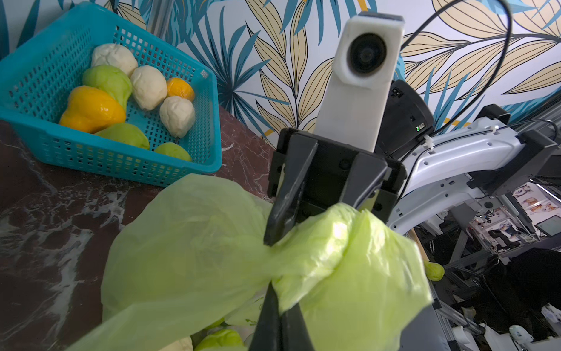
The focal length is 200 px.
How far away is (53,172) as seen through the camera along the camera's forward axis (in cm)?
28.5

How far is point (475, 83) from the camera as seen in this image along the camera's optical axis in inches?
22.04

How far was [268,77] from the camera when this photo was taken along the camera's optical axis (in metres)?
0.641

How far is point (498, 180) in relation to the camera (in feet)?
1.039

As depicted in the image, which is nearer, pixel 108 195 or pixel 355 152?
pixel 355 152

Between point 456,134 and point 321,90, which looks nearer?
point 456,134

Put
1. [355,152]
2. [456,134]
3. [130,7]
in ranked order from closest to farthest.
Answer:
1. [355,152]
2. [456,134]
3. [130,7]

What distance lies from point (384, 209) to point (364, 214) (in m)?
0.079

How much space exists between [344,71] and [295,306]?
125 mm

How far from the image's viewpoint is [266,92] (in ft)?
2.189

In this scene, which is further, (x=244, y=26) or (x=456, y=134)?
(x=244, y=26)

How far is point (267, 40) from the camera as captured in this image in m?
0.588

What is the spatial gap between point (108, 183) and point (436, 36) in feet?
2.588

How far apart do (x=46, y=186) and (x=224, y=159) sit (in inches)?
12.22

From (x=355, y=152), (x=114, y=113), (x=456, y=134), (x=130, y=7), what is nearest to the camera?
(x=355, y=152)

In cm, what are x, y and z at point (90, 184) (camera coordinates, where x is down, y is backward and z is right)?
(1.3, -30.3, -28.8)

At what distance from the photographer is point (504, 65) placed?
20.73 inches

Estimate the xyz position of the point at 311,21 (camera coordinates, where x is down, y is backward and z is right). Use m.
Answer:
(-0.395, -0.546, 0.085)

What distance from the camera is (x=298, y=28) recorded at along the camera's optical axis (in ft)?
1.836

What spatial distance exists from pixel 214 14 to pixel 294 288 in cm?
71.9

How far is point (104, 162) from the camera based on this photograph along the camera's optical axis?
0.948 ft

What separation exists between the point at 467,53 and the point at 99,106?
0.830m

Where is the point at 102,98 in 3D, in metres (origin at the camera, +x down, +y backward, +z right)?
(-0.116, -0.319, -0.285)
